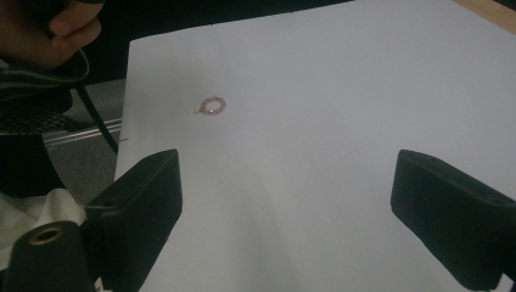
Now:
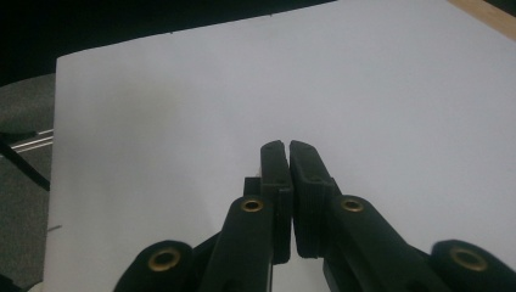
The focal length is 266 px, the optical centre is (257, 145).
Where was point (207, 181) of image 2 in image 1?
[227, 120]
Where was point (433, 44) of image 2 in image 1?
[430, 34]
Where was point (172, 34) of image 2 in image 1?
[212, 26]
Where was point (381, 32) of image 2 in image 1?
[384, 25]
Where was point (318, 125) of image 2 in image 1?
[316, 89]
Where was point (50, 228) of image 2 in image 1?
[121, 139]
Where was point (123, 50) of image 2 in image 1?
[176, 37]
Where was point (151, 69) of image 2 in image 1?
[195, 50]
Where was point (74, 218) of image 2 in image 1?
[137, 135]
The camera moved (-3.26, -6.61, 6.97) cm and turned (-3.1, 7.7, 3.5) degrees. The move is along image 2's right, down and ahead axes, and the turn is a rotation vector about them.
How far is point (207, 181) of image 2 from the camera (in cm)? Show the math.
Match in image 1: (227, 120)
Lens distortion: small
Without the rotation = (227, 120) rotated by (3.1, -7.7, -3.5) degrees = (188, 108)
Shift in y = 108 - 181 = -73 px
Pixels from centre = 108 - 145 = -37 px
Depth = (focal length × move down - pixels from centre × move ahead) / shift = (266 × (-6.61) - (-37) × 6.97) / (-73) = (-1758.26 - (-257.89)) / (-73) = -1500.37 / (-73) = 20.6 cm
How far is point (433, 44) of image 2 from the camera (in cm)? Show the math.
Match in image 1: (430, 34)
Lens distortion: small
Without the rotation = (430, 34) rotated by (3.1, -7.7, -3.5) degrees = (379, 17)
Shift in x = 379 - 433 = -54 px
Pixels from centre = 379 - 257 = 122 px
Depth = (focal length × move right - pixels from centre × move ahead) / shift = (266 × (-3.26) - 122 × 6.97) / (-54) = (-867.16 - 850.34) / (-54) = -1717.5 / (-54) = 31.8 cm
